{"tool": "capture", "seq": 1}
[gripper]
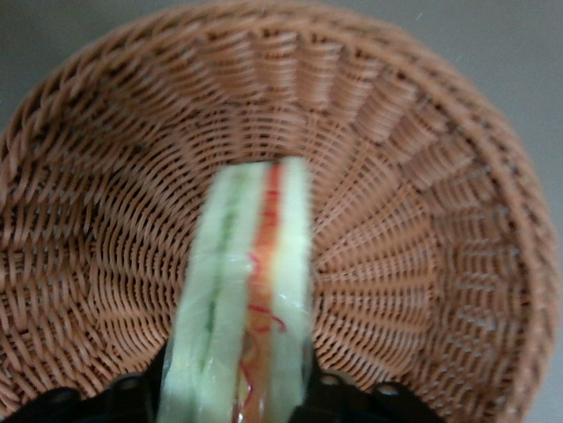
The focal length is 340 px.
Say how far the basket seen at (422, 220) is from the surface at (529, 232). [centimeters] About 5.3 cm apart.
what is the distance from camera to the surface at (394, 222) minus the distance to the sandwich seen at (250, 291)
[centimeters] by 6.6 cm
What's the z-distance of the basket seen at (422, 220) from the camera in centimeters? 20.3 cm, roughly.
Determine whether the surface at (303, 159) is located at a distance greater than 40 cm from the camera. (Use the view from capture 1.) No
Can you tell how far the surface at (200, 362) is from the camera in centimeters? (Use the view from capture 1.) It's 12.5 cm away.
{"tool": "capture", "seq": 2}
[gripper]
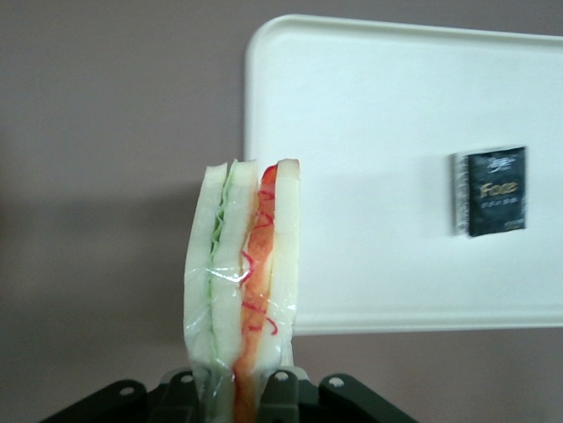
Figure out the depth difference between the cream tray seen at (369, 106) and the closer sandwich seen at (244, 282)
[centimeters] The cream tray seen at (369, 106) is 17.8 cm farther back.
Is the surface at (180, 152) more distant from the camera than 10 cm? Yes
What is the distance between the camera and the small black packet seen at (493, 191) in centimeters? Maybe 30.6 cm.
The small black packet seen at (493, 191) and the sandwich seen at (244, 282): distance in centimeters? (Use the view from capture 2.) Roughly 27.9 cm.
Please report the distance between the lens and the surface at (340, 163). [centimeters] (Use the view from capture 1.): Somewhere near 19.9 cm.
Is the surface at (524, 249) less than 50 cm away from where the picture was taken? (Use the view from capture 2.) Yes
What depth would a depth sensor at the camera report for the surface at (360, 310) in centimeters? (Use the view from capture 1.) About 21.3 cm.
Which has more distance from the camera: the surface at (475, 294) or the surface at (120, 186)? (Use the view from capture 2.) I'd go with the surface at (475, 294).
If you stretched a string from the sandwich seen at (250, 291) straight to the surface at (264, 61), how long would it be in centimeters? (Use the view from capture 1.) 11.4 cm or so.
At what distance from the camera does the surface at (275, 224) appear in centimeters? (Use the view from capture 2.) 13.1 cm, roughly.
